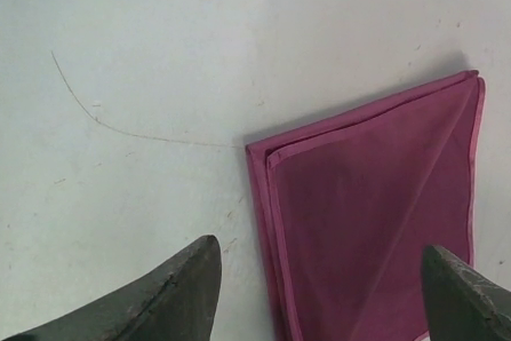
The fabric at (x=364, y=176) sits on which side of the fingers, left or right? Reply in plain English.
The fabric at (x=364, y=176) lies to the gripper's right.
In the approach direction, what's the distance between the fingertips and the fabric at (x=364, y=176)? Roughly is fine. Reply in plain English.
Depth-wise, along the approach, the fabric at (x=364, y=176) lies in front of the fingers by 6in.
